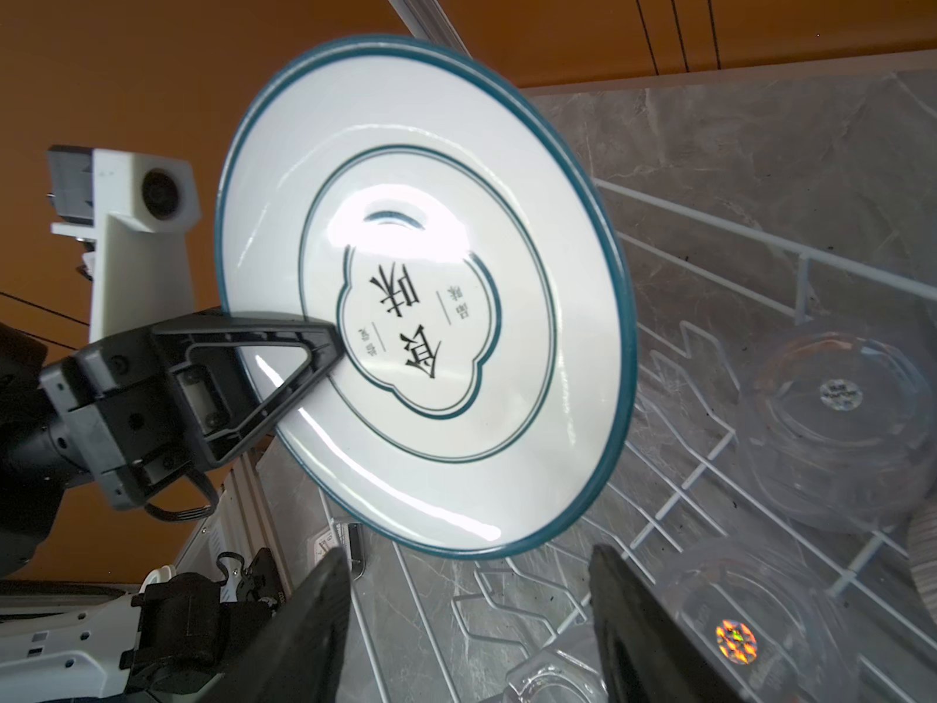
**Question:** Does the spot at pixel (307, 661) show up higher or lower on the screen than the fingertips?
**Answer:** lower

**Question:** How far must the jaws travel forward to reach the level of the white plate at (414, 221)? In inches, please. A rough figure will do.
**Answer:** approximately 3 in

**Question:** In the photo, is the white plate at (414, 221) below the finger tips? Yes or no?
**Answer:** no

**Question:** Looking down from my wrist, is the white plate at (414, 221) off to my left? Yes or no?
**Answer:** yes

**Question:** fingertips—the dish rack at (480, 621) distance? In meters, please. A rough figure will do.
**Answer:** approximately 0.29 m

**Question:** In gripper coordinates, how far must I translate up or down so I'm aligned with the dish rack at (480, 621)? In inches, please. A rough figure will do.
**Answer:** down: 10 in

